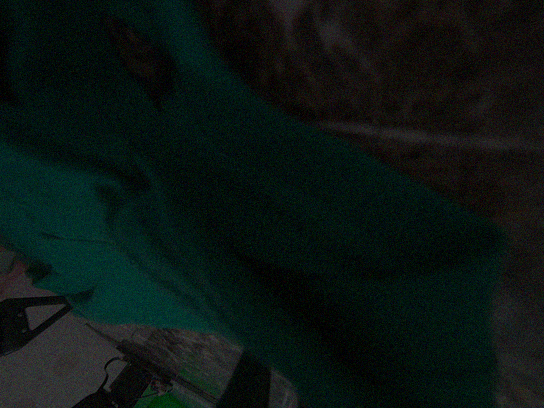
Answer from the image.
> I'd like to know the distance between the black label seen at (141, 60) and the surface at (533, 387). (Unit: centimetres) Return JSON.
{"estimate_cm": 13}
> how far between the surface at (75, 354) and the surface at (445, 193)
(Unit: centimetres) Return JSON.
{"estimate_cm": 102}
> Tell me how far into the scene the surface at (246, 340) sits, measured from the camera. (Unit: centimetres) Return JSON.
{"estimate_cm": 7}
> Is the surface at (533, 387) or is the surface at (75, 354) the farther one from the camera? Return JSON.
{"estimate": "surface at (75, 354)"}
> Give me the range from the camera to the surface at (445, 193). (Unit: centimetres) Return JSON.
{"estimate_cm": 4}
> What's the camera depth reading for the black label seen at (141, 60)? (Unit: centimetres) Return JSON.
{"estimate_cm": 5}
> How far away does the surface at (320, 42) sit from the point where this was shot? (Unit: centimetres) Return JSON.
{"estimate_cm": 4}
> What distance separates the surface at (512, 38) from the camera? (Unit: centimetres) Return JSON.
{"estimate_cm": 3}
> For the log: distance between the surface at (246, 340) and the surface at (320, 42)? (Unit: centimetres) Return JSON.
{"estimate_cm": 7}
